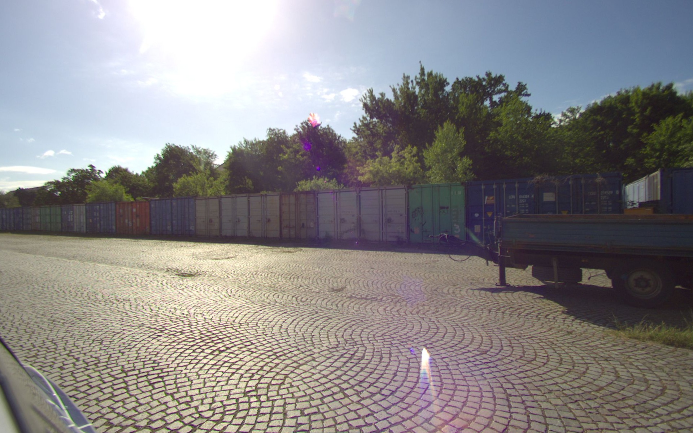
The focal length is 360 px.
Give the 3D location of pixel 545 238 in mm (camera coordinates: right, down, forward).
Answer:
(3454, 384, 6073)

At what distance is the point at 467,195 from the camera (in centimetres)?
1417

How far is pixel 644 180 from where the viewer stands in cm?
1442

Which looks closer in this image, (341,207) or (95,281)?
(95,281)

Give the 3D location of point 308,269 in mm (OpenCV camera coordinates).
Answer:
(-895, 1458, 9925)

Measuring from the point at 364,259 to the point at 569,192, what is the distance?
7.45m

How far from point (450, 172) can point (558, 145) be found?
1980 cm

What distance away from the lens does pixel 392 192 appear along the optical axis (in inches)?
626

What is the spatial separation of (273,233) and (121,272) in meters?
9.84

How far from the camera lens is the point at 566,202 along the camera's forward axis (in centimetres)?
1244

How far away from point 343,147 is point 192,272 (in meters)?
33.4

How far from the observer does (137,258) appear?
44.1 ft

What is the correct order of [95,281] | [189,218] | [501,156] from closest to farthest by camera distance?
[95,281], [189,218], [501,156]

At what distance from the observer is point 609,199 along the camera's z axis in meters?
11.7

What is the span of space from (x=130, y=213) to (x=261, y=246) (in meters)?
16.6

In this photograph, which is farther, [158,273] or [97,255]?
[97,255]

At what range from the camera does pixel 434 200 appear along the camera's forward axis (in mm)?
14841

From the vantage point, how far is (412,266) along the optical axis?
983cm

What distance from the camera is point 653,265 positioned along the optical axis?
5.45 m

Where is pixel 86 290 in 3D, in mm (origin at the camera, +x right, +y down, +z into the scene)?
(-5244, 1500, 7399)

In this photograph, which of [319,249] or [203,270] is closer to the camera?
[203,270]

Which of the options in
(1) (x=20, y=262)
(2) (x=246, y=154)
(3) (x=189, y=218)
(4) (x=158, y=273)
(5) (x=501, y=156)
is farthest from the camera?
(2) (x=246, y=154)

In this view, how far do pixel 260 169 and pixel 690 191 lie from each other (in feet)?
152
